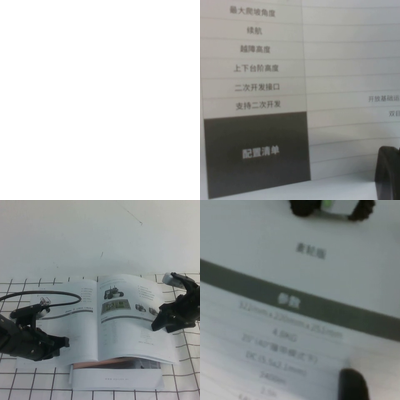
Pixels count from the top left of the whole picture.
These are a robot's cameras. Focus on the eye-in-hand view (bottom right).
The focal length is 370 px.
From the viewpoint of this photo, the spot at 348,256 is 0.13m away.
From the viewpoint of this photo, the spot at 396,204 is 0.12m away.
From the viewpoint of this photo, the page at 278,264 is 0.13m away.
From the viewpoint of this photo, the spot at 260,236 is 0.13m away.
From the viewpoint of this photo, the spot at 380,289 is 0.13m away.
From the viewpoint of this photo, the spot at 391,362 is 0.13m away.
